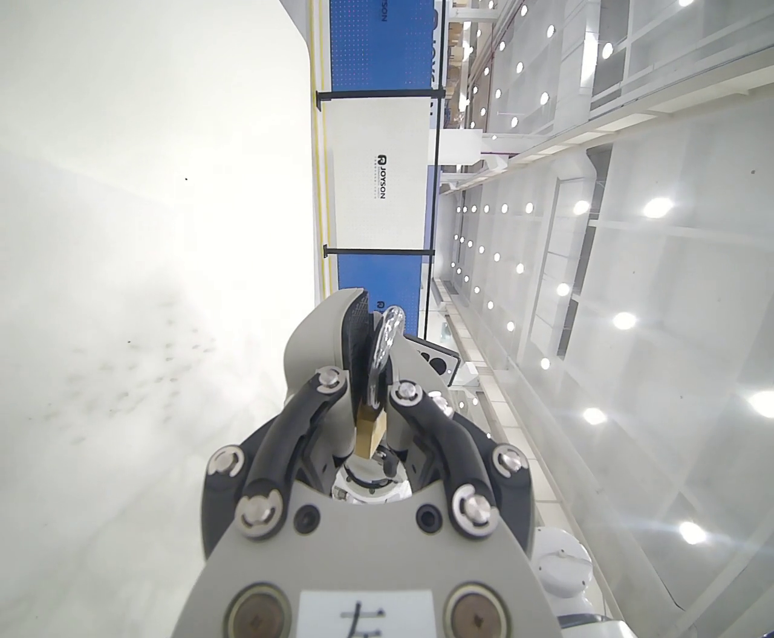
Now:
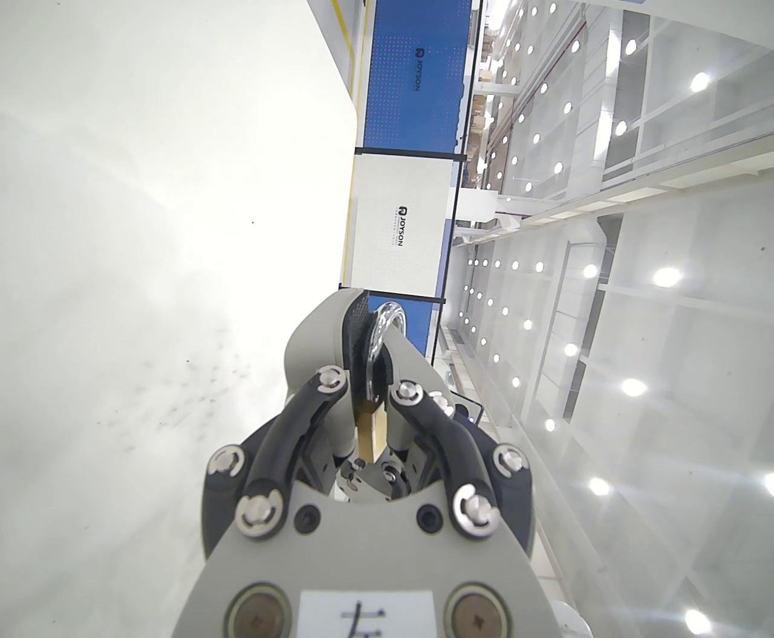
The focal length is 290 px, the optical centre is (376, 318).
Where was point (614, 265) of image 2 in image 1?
[604, 199]
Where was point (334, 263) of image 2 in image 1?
[305, 223]
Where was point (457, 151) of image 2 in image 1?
[435, 87]
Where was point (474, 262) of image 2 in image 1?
[462, 209]
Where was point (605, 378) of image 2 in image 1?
[597, 314]
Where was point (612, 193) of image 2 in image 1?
[601, 122]
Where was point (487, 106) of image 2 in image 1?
[465, 35]
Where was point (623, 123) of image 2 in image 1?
[609, 45]
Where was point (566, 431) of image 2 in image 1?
[561, 368]
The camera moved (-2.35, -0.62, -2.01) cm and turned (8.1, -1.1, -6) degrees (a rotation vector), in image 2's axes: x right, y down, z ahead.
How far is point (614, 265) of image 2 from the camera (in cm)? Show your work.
Match in image 1: (604, 199)
Lens distortion: too large to triangulate
Estimated depth ≈ 697.8 cm
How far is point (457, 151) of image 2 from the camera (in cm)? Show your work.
Match in image 1: (435, 87)
Lens distortion: too large to triangulate
Estimated depth ≈ 254.6 cm
